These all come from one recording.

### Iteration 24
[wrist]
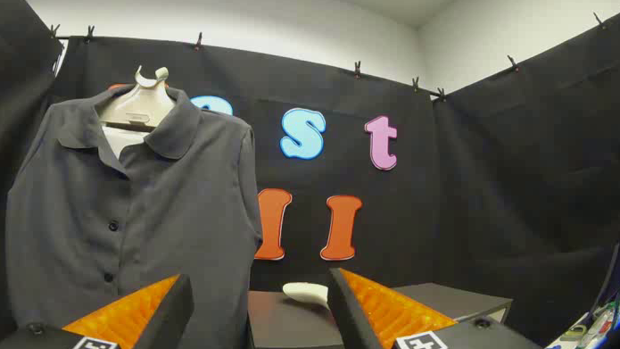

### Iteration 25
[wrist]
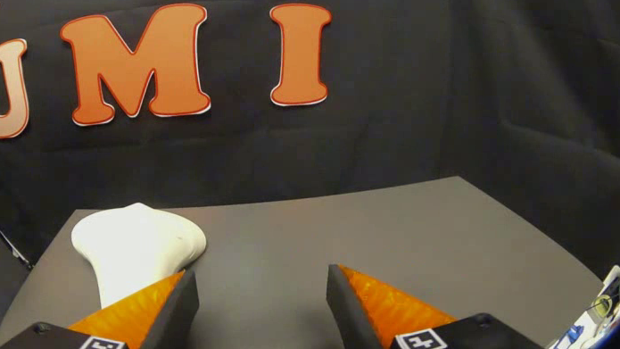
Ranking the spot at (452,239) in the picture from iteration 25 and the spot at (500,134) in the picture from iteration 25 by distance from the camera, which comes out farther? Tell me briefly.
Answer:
The spot at (500,134) in the picture from iteration 25 is the more distant one.
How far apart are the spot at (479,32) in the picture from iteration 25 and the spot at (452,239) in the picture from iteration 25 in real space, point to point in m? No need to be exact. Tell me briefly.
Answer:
Roughly 1.0 m.
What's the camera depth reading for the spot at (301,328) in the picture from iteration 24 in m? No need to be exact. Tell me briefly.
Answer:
Roughly 0.5 m from the viewpoint.
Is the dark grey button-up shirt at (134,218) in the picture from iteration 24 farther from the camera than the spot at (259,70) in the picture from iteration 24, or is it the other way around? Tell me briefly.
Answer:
The spot at (259,70) in the picture from iteration 24, I'd say.
